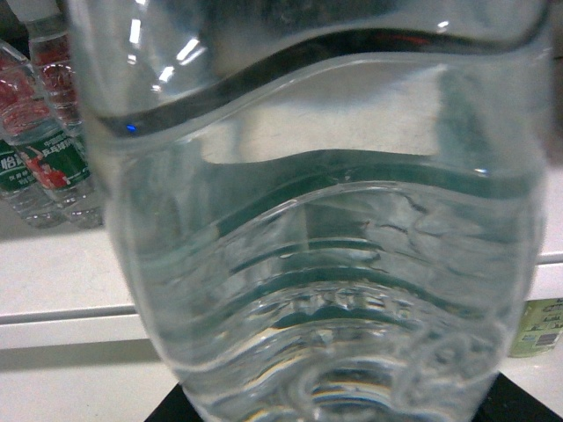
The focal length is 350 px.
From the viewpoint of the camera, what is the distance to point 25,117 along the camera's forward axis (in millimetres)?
313

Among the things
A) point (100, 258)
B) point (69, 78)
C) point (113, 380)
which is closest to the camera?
point (69, 78)

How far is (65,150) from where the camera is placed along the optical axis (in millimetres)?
339

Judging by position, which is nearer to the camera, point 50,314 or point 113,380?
point 50,314

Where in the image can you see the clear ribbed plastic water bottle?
(317,220)

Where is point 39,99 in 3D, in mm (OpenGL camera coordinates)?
(-221, 106, -310)

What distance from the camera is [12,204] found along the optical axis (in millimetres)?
387

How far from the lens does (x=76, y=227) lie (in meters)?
0.423

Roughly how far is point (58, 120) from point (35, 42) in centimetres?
6.5

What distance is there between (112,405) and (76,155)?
0.368m

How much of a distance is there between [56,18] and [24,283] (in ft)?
0.850

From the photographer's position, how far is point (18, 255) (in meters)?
0.400

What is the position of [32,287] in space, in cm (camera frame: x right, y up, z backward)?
(-25.9, -7.1, -35.4)

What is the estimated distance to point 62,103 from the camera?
306mm

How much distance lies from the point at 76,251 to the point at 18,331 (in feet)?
0.310

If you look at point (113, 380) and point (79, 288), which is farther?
point (113, 380)

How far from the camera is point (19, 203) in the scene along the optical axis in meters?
0.386

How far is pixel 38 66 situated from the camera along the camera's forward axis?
11.77 inches
